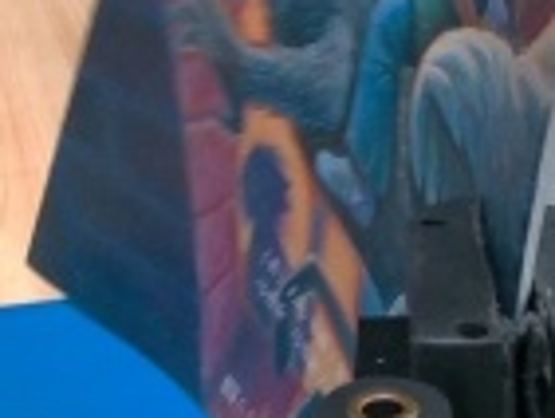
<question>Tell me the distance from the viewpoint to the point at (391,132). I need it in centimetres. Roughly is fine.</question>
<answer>15 centimetres</answer>
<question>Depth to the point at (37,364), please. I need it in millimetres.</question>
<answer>217 millimetres</answer>
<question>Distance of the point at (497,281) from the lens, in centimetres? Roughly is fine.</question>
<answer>9 centimetres</answer>
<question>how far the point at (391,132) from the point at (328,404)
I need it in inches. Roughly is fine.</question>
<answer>3 inches</answer>
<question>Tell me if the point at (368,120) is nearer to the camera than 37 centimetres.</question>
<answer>Yes</answer>
